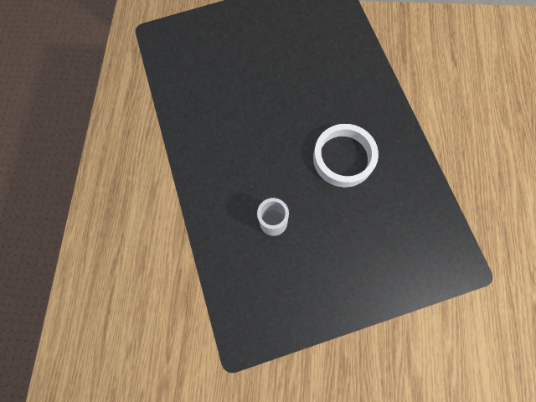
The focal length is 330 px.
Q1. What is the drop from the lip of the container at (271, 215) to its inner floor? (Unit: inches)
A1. 2.2

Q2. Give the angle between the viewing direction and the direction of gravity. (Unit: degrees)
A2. 15

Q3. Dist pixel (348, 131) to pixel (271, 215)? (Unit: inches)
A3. 7.0

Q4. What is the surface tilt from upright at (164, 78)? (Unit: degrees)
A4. 90

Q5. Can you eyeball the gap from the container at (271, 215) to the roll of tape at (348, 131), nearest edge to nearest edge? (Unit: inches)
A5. 3.2

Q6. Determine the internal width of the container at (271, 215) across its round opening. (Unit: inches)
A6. 1.3

